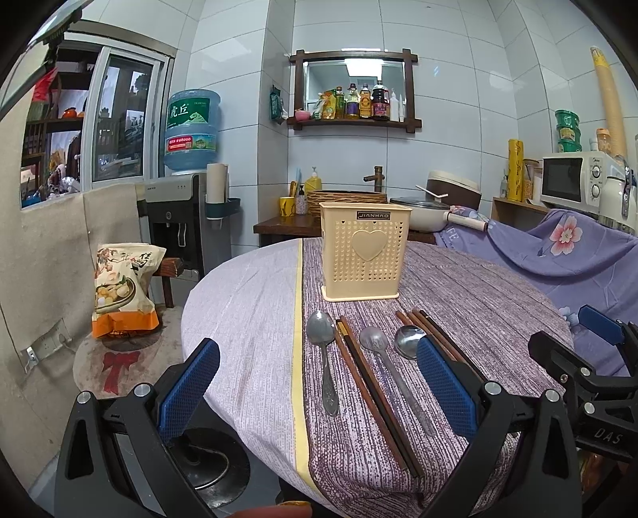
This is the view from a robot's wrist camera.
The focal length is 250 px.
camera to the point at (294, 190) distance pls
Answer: 54.2 inches.
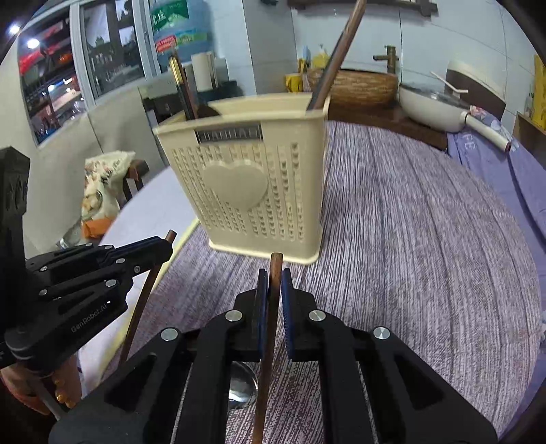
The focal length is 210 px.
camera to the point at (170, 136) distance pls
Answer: 5.8 inches.
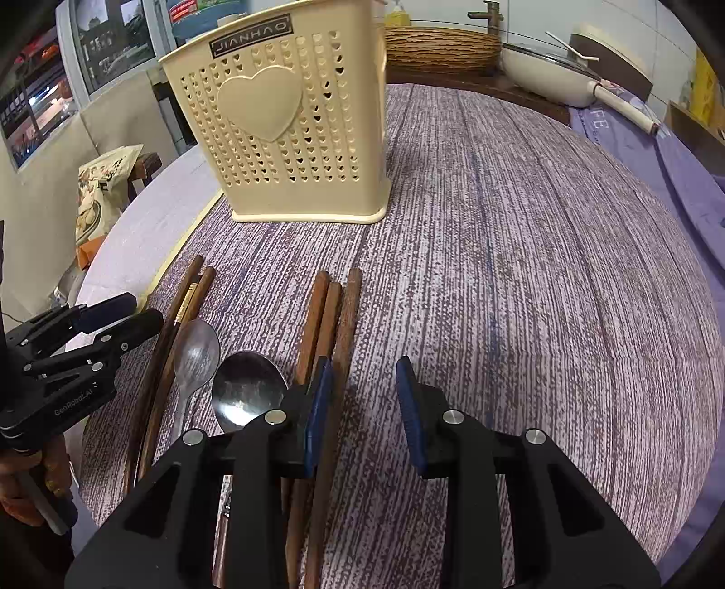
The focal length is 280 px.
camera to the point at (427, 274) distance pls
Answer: 6.5 inches.
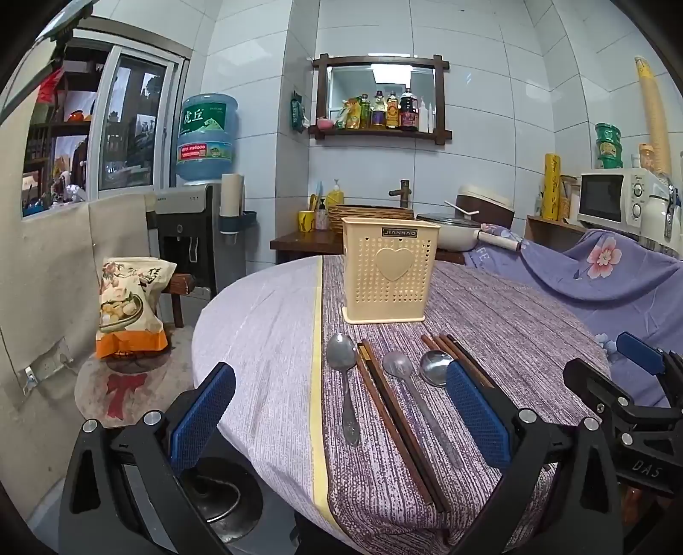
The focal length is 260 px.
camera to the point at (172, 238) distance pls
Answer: 37.1 inches.
